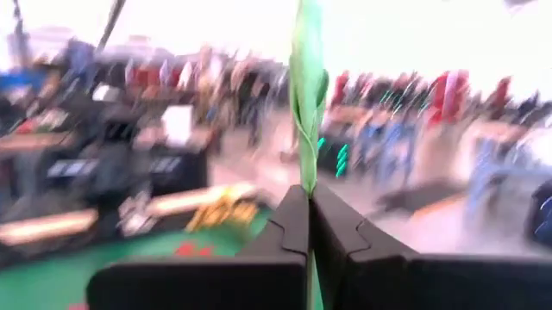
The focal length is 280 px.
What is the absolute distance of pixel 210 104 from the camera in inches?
188.75

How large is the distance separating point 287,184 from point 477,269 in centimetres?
343.2

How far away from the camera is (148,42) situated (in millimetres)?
4312

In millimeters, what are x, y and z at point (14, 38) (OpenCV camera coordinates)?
(-3088, -1355, 3278)

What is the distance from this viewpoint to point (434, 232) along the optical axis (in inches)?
92.44

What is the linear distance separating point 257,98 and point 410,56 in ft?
8.318

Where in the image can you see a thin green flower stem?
[307, 95]

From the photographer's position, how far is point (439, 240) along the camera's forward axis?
2.228m

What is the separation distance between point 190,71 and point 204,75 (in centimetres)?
23.9

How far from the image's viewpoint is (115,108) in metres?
0.485

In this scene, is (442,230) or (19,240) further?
(442,230)

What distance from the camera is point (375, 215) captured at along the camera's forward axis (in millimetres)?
2659

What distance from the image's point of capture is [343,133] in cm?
379.5

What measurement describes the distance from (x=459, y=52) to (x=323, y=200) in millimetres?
4641

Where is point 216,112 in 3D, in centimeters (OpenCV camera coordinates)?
(-101.3, -70.4, 485.9)

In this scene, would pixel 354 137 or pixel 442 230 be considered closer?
pixel 442 230

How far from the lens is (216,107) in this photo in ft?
15.853
